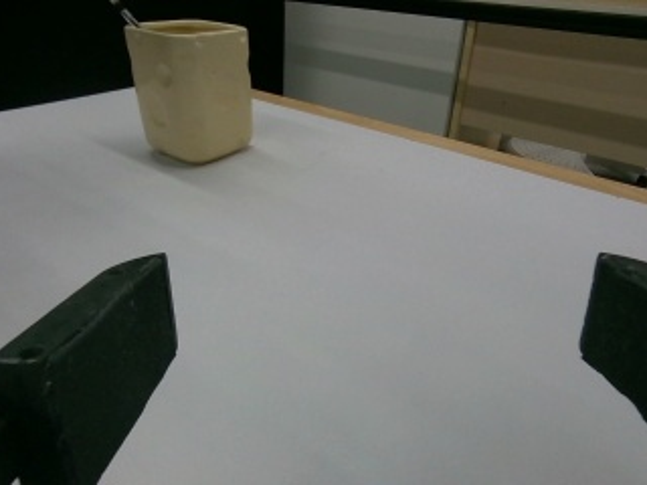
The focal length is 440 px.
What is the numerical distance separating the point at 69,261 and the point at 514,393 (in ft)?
0.84

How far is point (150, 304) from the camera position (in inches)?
3.29

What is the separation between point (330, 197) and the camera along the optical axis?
1.161ft

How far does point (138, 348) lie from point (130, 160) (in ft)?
1.21

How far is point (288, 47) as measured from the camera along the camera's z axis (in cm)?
173.8

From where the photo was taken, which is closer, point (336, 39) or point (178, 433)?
point (178, 433)

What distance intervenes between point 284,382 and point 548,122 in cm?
142.8

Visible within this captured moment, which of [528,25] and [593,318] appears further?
[528,25]

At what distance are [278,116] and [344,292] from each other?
0.34m

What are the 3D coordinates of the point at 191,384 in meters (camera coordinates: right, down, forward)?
(-0.058, 0.062, 0.194)

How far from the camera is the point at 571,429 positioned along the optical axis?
17.7 cm

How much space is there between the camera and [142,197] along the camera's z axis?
1.134 ft

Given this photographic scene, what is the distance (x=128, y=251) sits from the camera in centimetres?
28.1

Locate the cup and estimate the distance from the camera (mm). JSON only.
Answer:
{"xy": [193, 89], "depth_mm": 360}

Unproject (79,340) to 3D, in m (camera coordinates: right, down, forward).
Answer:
(-0.035, 0.014, 0.064)

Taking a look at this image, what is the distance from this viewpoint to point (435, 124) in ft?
5.01

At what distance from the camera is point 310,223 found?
317mm

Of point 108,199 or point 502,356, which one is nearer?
point 502,356
